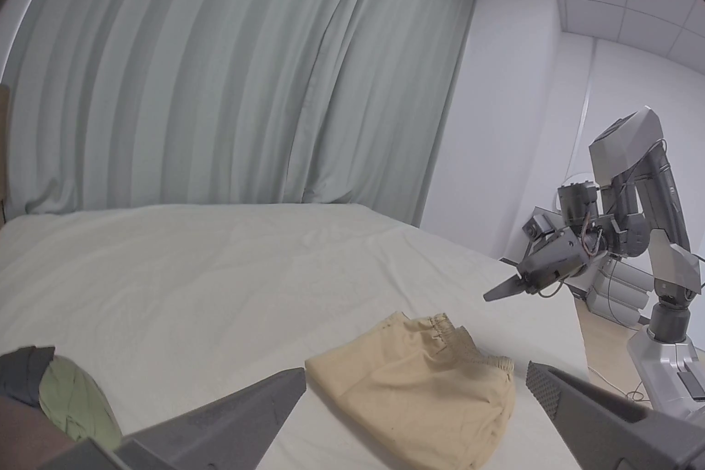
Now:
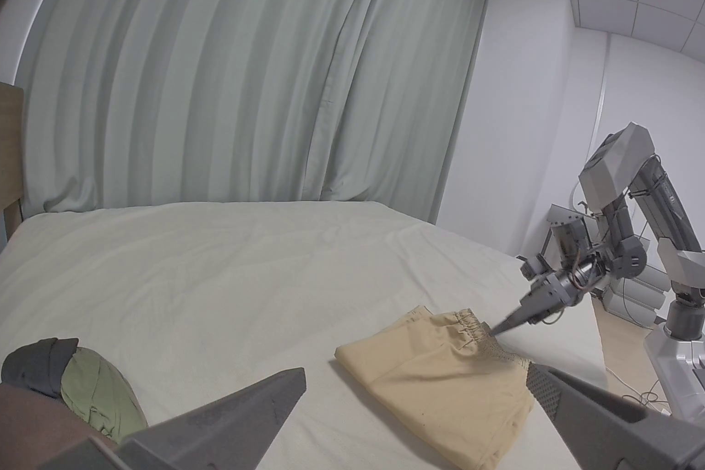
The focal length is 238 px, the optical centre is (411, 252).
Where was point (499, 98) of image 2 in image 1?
[484, 101]
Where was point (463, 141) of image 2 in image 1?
[447, 144]
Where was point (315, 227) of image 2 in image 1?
[295, 230]
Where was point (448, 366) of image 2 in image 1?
[420, 374]
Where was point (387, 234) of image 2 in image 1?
[369, 237]
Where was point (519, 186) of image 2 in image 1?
[502, 188]
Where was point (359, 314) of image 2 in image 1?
[335, 321]
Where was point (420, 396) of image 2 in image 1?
[394, 405]
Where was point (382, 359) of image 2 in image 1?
[356, 367]
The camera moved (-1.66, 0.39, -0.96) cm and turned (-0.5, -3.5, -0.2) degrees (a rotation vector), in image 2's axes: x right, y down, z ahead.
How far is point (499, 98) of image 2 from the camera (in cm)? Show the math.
Match in image 1: (484, 101)
Lens distortion: too large to triangulate
Depth ≈ 182.0 cm
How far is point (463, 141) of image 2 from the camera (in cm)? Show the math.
Match in image 1: (447, 144)
Lens distortion: small
With the camera's turn undone = (447, 144) rotated by (0.5, 3.5, 0.2) degrees = (463, 140)
Disparity in y = 140 - 141 = -1 px, too small to triangulate
Depth ≈ 205.8 cm
